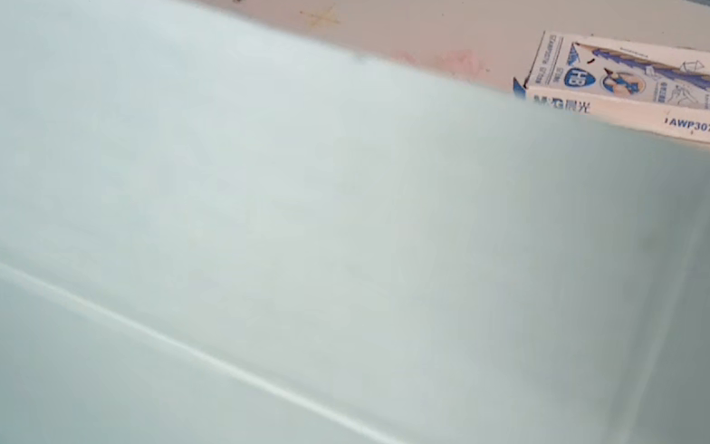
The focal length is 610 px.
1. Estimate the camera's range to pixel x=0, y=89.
Roughly 8.4 cm from the viewpoint.
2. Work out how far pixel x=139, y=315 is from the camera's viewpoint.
Pixel x=139, y=315 sits about 9.4 cm away.
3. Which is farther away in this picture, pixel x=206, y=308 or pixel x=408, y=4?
Pixel x=408, y=4 lies farther out.
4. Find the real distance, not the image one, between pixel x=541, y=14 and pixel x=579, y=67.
Just about 7.4 cm.
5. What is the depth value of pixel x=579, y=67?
Depth: 32.7 cm.
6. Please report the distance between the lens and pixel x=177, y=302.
The depth is 8.7 cm.
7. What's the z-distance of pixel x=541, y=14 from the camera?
38.7 cm, roughly.
